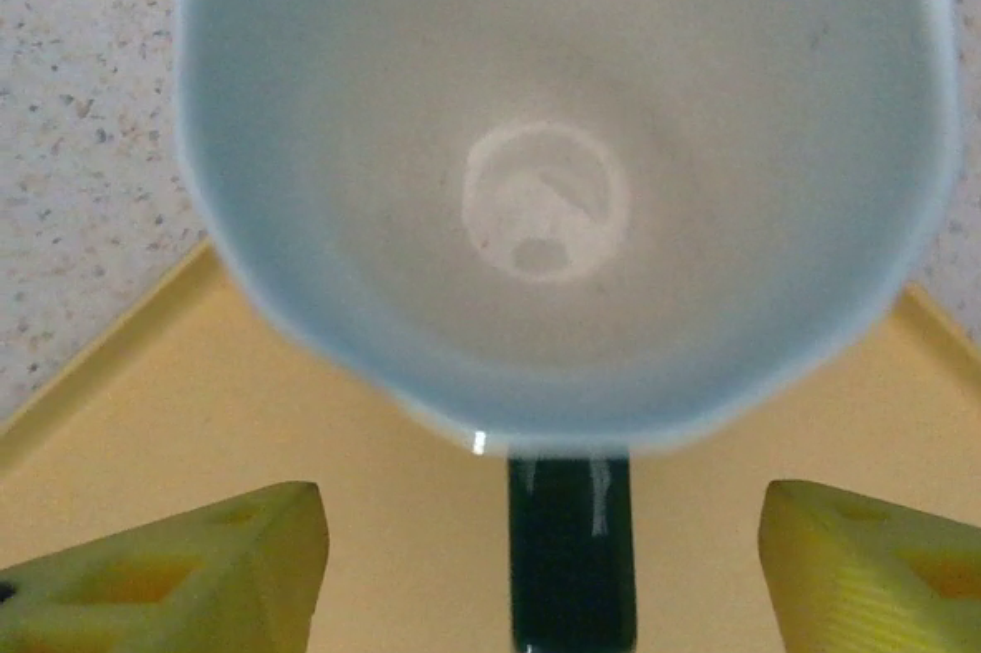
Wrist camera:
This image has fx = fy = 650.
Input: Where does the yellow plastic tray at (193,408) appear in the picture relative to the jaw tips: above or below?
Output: Above.
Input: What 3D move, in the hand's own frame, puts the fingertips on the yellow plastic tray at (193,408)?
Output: 3.7 inches to the left / 1.4 inches down / 2.8 inches forward.
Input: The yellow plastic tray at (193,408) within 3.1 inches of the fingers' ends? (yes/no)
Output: No.
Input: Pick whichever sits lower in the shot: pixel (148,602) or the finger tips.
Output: Pixel (148,602).
